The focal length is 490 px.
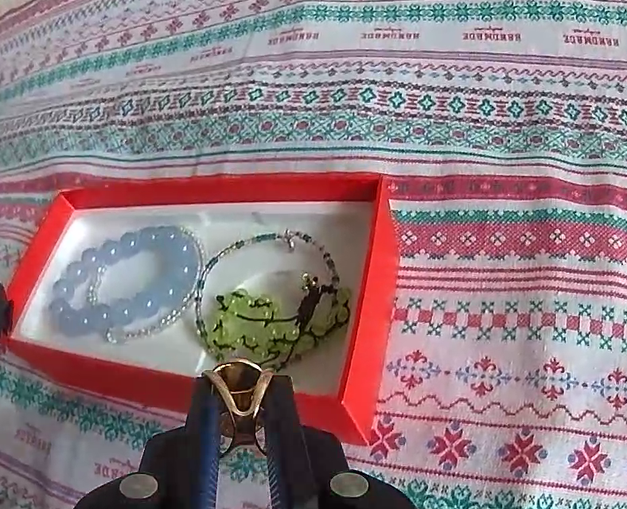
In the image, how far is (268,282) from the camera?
0.653ft

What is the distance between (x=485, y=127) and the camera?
25.5 cm

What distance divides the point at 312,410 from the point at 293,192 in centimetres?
9.4

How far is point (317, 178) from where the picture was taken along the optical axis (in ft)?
0.654

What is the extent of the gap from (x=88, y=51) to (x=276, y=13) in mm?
203

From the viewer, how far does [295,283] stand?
0.637ft

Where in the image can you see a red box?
(370, 344)

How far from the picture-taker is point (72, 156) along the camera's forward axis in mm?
318

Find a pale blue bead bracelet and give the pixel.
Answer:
(123,289)

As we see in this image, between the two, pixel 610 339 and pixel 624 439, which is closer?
pixel 624 439

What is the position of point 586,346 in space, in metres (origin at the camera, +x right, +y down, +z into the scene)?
(0.113, 0.036, 0.177)

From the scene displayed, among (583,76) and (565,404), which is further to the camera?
(583,76)

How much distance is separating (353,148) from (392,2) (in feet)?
0.483

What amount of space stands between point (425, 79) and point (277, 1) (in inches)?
5.75

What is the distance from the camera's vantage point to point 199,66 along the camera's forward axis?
354 mm

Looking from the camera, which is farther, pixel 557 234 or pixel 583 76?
pixel 583 76

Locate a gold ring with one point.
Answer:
[236, 394]

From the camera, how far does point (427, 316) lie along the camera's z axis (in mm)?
211

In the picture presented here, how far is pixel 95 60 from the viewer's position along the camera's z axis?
0.410 m

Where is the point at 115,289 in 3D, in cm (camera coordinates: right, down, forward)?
(-9.2, 1.6, 21.6)
